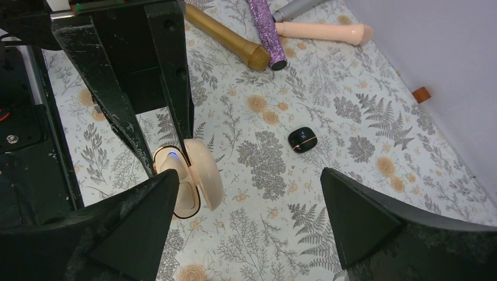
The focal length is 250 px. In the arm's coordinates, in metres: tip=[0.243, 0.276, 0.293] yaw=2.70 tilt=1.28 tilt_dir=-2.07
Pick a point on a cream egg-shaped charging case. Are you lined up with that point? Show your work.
Cream egg-shaped charging case: pixel (199, 175)
Where the gripper would land, going straight down: (220, 223)
Offset right in the image ≈ -0.029 m
Offset up in the image ≈ 0.004 m
Image right, in the arm's axes = (cos(yaw), sin(yaw)) = (cos(2.70), sin(2.70)) = (-0.904, 0.427)
Image up, in the arm's axes = (-sin(yaw), cos(yaw)) = (-0.427, -0.904)
Move = offset right × image right + offset up × image up = -0.029 × (-0.904, 0.427) + 0.004 × (-0.427, -0.904) = (0.025, -0.016) m
Goal = tip + move = (0.243, 0.276) + (0.025, -0.016) = (0.268, 0.260) m
Length of the move = √(0.025² + (-0.016)²) = 0.030 m
Lined up (within 0.02 m)? 0.030 ≥ 0.02, so no
